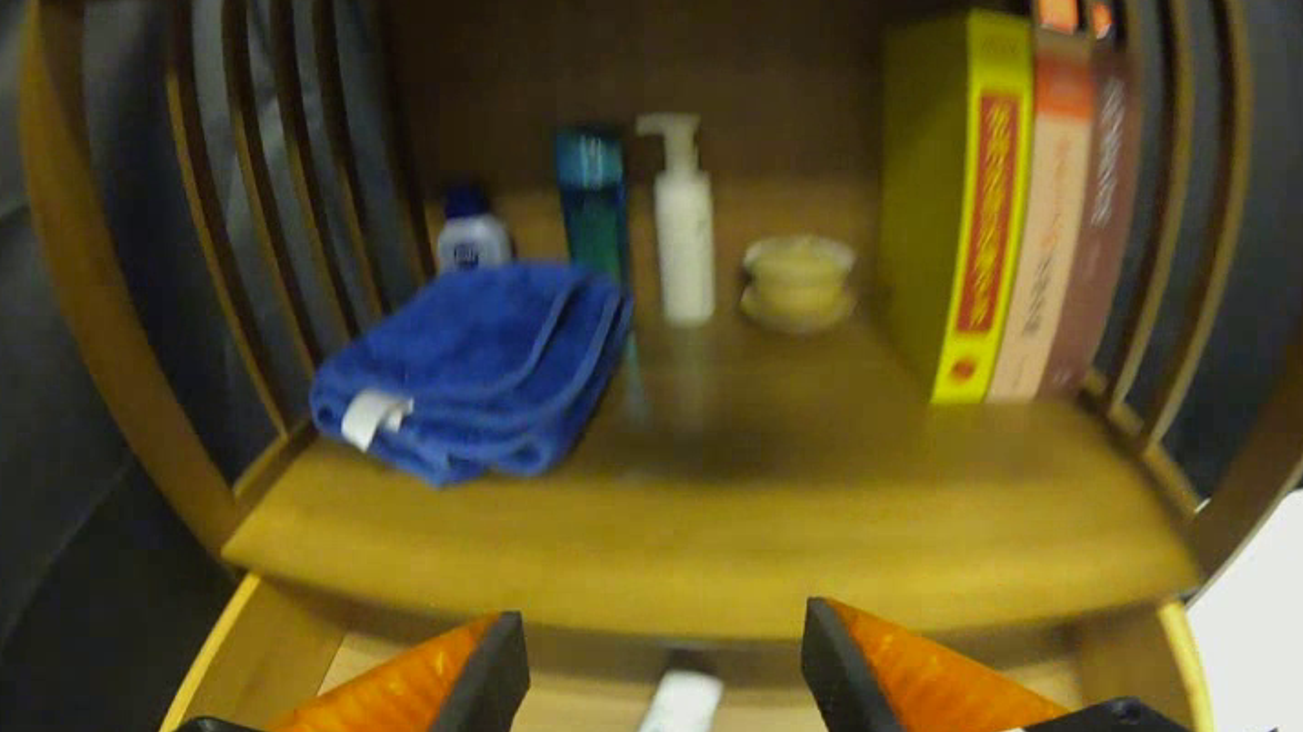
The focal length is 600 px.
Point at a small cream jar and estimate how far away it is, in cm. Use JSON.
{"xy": [798, 280], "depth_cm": 42.0}
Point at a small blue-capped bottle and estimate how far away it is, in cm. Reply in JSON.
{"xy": [471, 232], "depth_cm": 47.7}
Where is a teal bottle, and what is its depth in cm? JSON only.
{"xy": [592, 199], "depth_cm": 42.2}
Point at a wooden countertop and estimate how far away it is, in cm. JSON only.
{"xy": [718, 524], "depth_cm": 28.8}
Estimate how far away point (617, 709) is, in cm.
30.1
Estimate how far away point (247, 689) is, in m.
0.247
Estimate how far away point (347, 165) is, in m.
0.390
